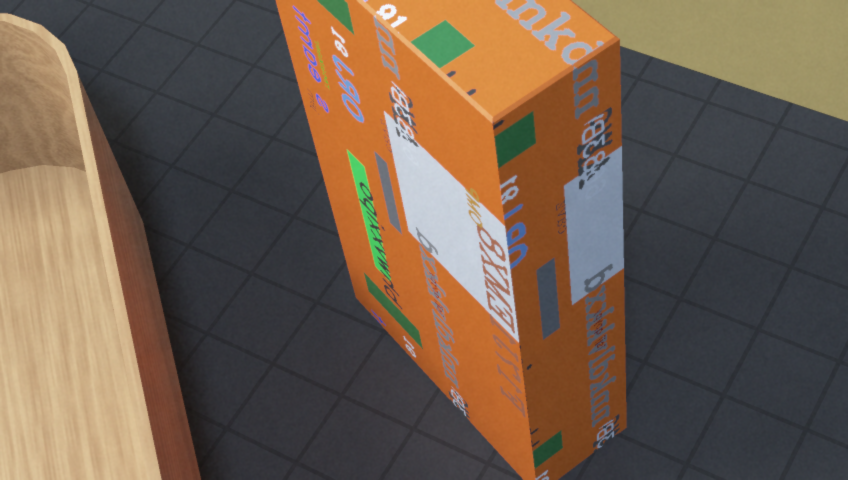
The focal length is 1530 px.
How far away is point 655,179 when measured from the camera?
0.521 metres

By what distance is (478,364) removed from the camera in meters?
0.429

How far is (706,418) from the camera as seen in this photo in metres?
0.465

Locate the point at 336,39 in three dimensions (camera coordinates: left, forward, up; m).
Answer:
(0.021, 0.372, 0.049)

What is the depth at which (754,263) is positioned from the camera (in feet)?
1.627

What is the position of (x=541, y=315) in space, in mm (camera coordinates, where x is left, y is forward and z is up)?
(-30, 385, -19)

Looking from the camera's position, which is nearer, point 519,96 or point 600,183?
point 519,96

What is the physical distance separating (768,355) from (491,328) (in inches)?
4.64

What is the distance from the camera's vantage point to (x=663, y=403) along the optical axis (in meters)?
0.469

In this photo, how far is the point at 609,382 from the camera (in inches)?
17.19

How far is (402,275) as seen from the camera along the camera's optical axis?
44.2 centimetres

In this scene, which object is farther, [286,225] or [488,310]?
[286,225]

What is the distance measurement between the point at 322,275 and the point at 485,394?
0.312ft

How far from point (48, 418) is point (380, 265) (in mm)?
122

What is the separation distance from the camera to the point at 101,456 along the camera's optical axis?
1.568 ft

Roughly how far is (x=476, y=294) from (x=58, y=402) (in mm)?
168

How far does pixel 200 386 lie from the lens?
493 millimetres

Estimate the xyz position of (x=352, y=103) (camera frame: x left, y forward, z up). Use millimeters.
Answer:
(18, 390, 35)

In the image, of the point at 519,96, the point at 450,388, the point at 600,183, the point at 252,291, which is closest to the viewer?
the point at 519,96

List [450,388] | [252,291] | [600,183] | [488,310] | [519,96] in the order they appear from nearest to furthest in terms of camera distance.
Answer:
[519,96]
[600,183]
[488,310]
[450,388]
[252,291]

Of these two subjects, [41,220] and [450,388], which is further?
[41,220]

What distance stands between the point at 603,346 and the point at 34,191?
232 mm

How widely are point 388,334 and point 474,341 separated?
0.081m
